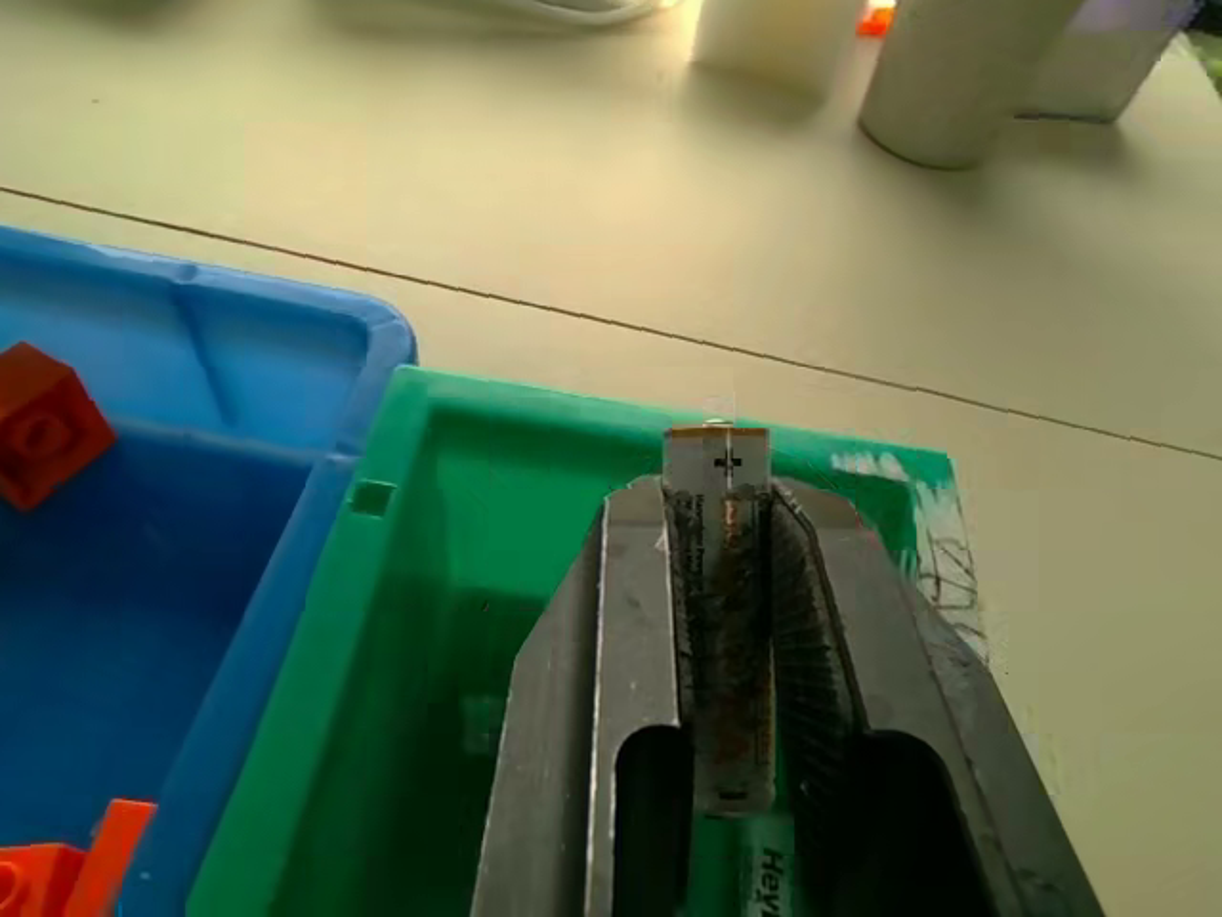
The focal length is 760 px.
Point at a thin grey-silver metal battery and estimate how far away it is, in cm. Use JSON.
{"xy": [715, 463], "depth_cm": 9.3}
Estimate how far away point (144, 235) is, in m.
0.27
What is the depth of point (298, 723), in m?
0.11
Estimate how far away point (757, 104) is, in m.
0.39
